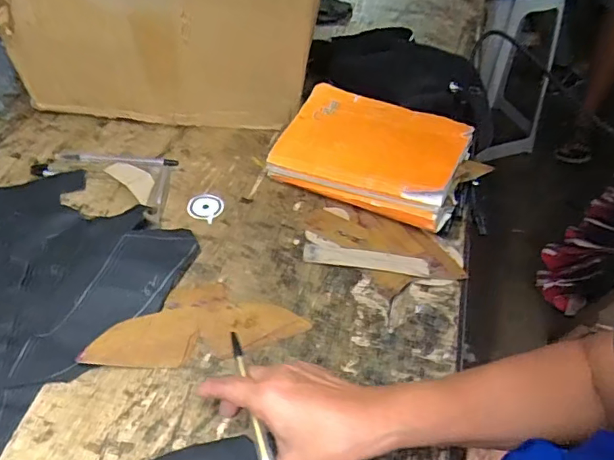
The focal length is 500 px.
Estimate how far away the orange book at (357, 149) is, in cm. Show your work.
Edge pixels: (270, 149), (452, 209)
Real size ≈ 21.6 cm
Size in the image = √((452 − 270)² + (209 − 149)²) = 192 px
Distance = focal length × real size / size in the image = 500 × 21.6 / 192 = 56.2 cm
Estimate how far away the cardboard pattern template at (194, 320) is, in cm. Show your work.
Edge pixels: (76, 361), (293, 312)
Real size ≈ 20.3 cm
Size in the image = √((293 − 76)² + (361 − 312)²) = 222 px
Distance = focal length × real size / size in the image = 500 × 20.3 / 222 = 45.7 cm
